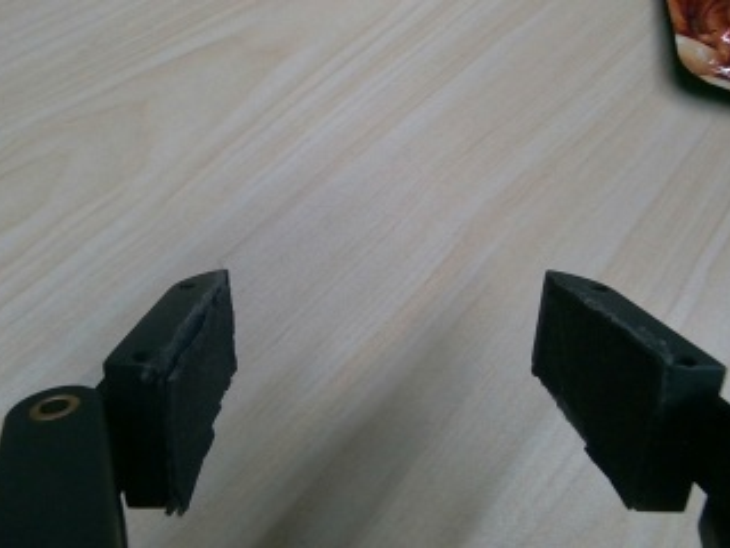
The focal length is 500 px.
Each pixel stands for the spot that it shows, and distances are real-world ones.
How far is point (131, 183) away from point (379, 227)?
78mm

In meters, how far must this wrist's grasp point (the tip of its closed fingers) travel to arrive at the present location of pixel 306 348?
0.033

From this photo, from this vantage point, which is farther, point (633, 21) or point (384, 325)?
point (633, 21)

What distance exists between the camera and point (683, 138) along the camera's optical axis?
19.0 centimetres

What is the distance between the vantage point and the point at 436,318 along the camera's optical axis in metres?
0.145

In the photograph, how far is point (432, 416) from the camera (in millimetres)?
133

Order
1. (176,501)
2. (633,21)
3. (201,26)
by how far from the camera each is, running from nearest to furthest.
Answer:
(176,501) < (201,26) < (633,21)

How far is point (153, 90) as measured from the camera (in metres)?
0.165

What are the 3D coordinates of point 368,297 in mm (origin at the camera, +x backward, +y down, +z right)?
(-145, 7, 1)

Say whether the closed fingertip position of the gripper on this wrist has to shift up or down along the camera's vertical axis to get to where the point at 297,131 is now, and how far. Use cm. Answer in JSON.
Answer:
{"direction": "up", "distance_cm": 5.6}

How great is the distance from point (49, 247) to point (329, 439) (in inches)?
3.77

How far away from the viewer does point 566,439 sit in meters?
0.136

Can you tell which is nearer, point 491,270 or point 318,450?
point 318,450

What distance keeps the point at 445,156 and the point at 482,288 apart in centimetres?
4.9

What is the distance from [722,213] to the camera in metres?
0.177

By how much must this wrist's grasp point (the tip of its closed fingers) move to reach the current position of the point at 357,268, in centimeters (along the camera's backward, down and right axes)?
(-3.4, -0.9, -0.7)

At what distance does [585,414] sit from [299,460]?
70mm

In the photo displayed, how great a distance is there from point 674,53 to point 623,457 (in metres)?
0.201

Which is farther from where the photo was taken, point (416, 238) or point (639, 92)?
point (639, 92)

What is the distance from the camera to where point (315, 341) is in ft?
0.449

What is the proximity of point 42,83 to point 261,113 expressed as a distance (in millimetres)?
74

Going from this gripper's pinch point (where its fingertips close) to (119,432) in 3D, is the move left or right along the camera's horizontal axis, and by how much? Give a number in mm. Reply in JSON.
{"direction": "left", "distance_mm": 38}

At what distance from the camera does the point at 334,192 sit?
158mm

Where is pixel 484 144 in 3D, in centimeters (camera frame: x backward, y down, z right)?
(-17.5, -4.5, 4.2)

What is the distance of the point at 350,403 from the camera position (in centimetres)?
13.1

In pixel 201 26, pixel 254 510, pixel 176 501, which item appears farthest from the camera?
pixel 201 26

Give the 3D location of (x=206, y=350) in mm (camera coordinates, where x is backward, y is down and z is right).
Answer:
(-81, 13, -26)
